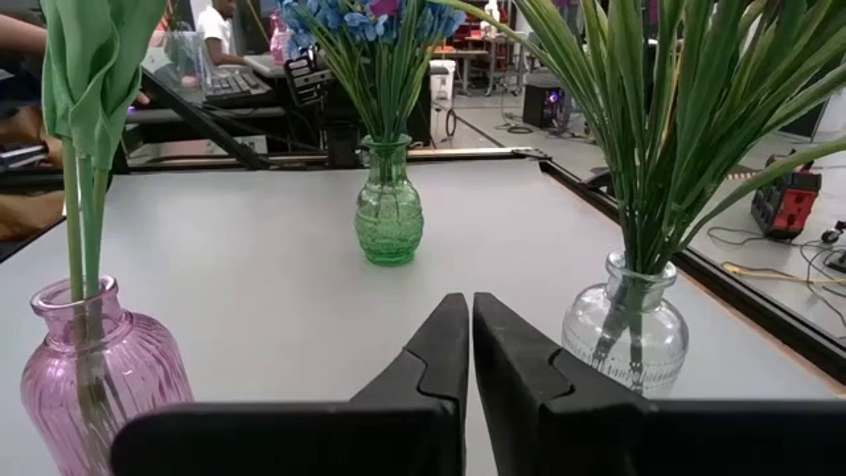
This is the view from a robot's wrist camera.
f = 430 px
Tell me the along-axis distance from the gripper's tips to the green vase seen at <389, 210>. (in mm)
Answer:
318 mm
left or right for the green vase seen at <389, 210>
Answer:
left
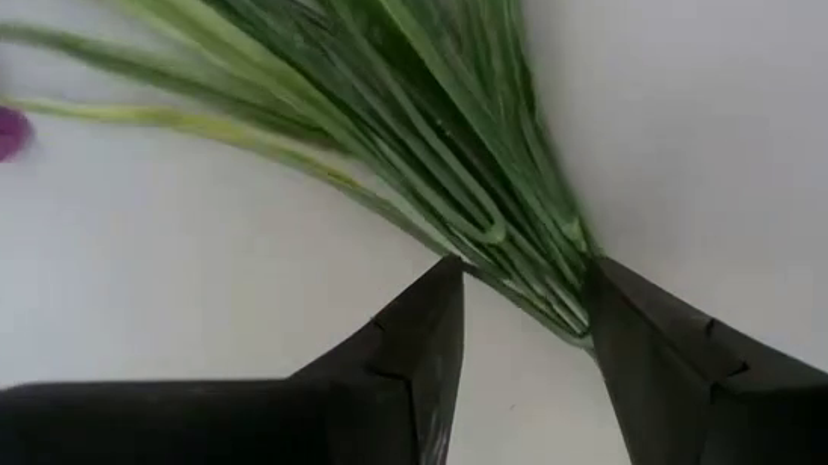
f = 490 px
Tell me the along-axis distance from the gripper's tips to the purple bloom seen at <8, 120>. (in mm)
Answer:
19 mm
left or right for the purple bloom seen at <8, 120>
Answer:
left
